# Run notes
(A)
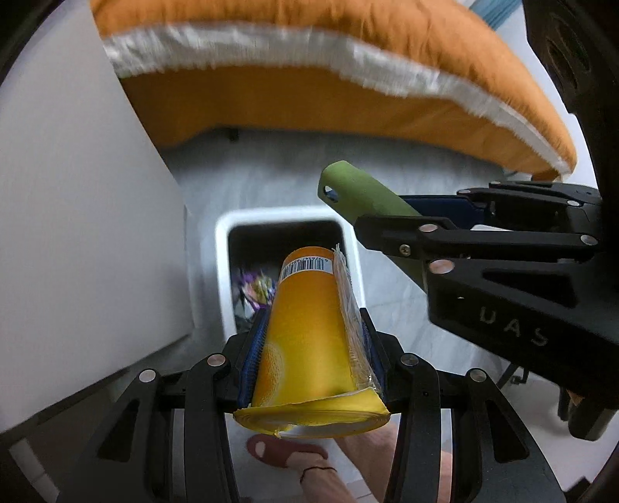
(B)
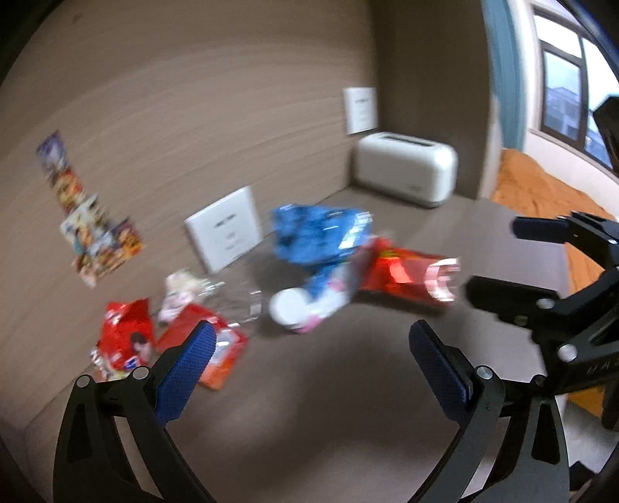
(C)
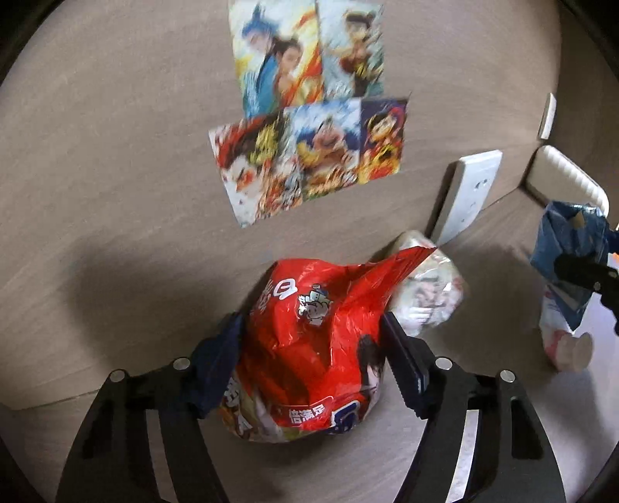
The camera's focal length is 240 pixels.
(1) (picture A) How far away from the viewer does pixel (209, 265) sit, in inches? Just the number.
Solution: 22.9
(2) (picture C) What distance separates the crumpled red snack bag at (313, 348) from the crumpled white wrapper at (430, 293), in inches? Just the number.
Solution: 3.0
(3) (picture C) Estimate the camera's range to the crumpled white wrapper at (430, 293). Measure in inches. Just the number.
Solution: 4.7
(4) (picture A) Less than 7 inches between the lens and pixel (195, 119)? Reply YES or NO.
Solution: NO
